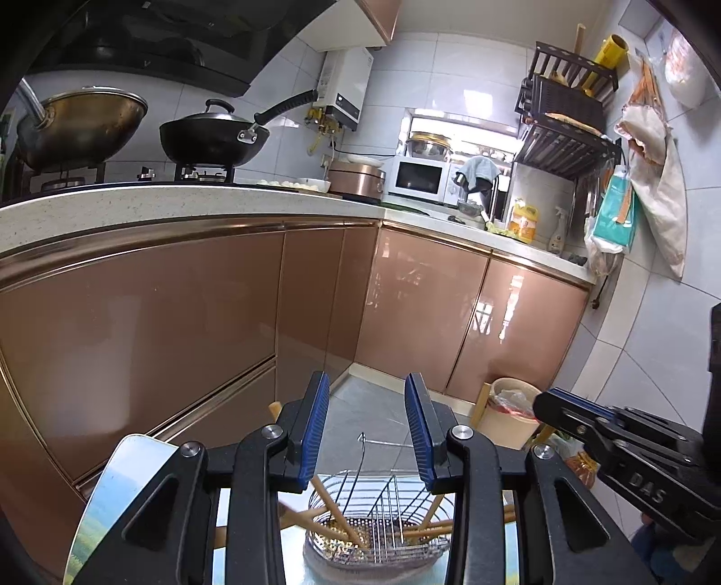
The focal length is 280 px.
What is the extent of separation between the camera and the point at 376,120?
143.8 centimetres

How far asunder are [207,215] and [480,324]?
0.99 m

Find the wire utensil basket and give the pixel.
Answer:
(379, 527)

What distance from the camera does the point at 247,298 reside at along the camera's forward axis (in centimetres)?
50.4

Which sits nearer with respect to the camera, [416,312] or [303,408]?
[303,408]

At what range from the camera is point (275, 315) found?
0.61 m

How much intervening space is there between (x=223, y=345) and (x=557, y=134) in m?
1.25

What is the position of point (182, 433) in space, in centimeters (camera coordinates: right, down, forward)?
(-34.0, 23.4, 39.3)

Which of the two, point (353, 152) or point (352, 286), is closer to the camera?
point (352, 286)

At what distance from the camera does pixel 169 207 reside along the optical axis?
0.28m

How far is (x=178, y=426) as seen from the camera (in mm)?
383

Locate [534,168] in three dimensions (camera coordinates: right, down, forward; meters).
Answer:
(0.932, -0.764, 1.194)

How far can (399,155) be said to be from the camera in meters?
1.47

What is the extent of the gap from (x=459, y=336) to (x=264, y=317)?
0.79 metres

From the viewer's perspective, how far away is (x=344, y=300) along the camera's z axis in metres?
0.97

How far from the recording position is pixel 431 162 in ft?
4.53

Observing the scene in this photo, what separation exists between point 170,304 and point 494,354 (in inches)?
42.87

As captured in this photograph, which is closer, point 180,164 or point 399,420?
point 180,164
